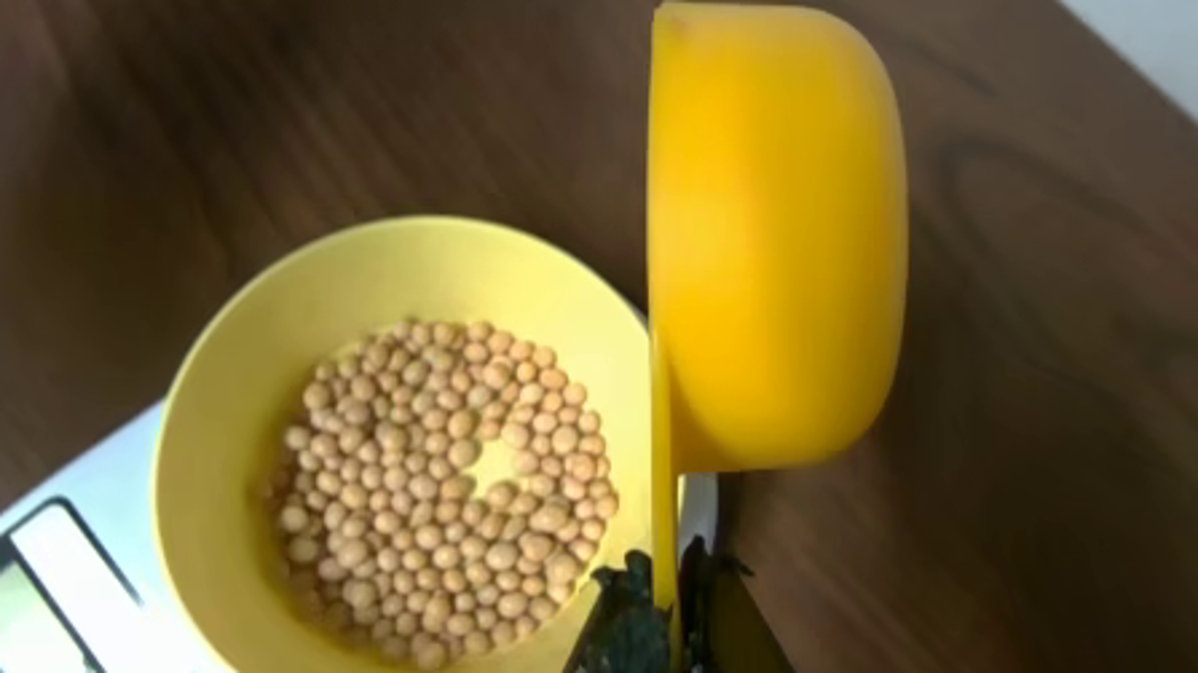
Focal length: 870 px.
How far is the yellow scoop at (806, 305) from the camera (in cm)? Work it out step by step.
True span ≈ 3.0 cm
Endpoints: (649, 305), (901, 305)
Span in the image = 901 − 649 = 252 px
Depth = focal length × true span / span in the image = 870 × 3.0 / 252 = 10.4 cm
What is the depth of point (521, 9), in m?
0.347
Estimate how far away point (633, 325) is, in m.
0.216
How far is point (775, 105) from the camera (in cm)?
9.6
